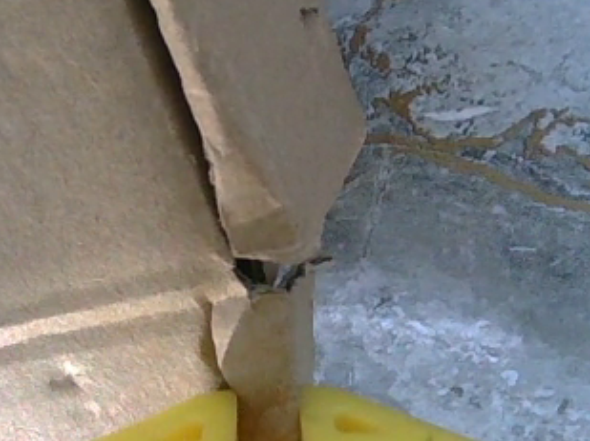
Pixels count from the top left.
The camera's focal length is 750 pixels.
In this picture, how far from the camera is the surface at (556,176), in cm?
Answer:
12.2 centimetres
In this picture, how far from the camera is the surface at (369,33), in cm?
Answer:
11.9 centimetres
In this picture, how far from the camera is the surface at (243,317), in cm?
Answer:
9.1 centimetres
